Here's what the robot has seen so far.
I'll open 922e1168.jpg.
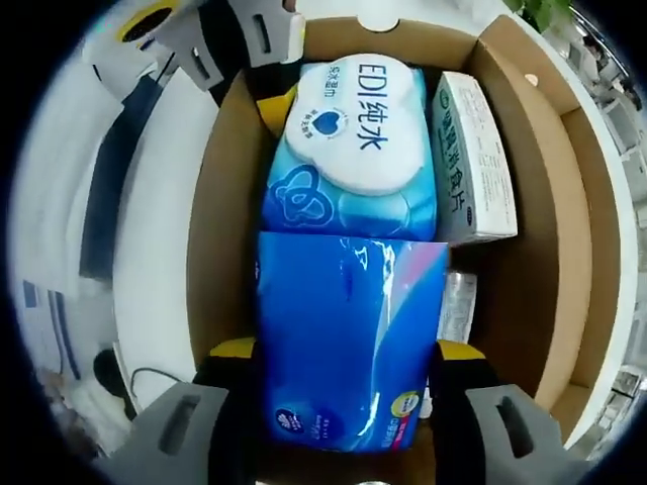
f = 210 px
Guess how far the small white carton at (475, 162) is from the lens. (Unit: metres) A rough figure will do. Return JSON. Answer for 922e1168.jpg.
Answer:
{"answer_m": 0.08}
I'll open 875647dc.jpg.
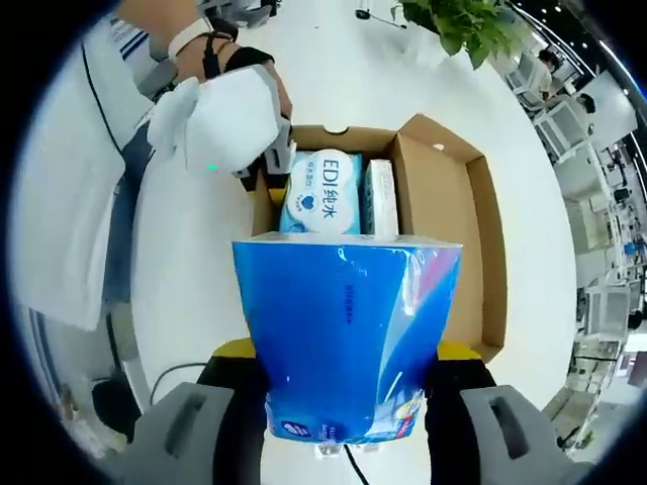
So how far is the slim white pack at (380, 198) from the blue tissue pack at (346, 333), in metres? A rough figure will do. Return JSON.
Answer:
{"answer_m": 0.19}
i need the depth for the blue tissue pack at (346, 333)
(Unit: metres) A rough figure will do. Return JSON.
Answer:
{"answer_m": 0.07}
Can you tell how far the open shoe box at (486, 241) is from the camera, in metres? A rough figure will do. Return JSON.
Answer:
{"answer_m": 0.26}
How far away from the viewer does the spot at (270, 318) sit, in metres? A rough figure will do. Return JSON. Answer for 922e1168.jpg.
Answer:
{"answer_m": 0.09}
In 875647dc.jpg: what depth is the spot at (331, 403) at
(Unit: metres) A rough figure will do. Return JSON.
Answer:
{"answer_m": 0.07}
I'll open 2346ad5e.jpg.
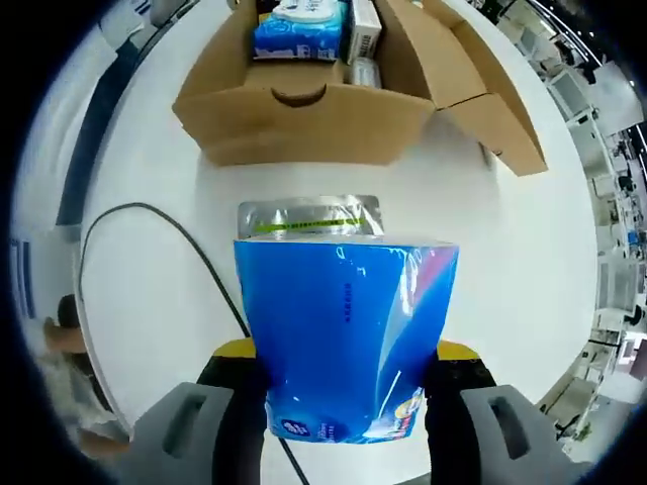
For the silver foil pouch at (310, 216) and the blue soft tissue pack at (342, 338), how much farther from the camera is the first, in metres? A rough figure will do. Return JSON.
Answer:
{"answer_m": 0.09}
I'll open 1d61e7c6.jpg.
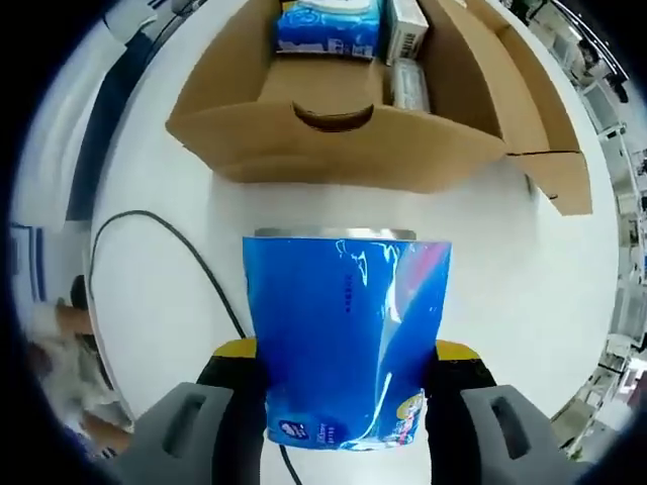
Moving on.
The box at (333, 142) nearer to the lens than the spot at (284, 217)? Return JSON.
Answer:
{"answer": true}
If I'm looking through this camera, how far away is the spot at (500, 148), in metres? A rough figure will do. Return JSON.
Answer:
{"answer_m": 0.06}
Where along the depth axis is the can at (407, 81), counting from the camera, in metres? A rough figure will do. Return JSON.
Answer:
{"answer_m": 0.13}
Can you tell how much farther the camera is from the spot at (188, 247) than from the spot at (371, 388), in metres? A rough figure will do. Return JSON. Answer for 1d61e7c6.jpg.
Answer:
{"answer_m": 0.08}
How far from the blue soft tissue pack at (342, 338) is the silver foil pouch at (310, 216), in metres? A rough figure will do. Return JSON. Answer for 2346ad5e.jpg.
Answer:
{"answer_m": 0.11}
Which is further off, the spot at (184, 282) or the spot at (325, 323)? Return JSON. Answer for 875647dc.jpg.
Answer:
{"answer": "spot at (184, 282)"}
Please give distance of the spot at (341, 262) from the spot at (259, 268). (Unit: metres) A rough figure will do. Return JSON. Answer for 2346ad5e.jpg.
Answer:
{"answer_m": 0.03}
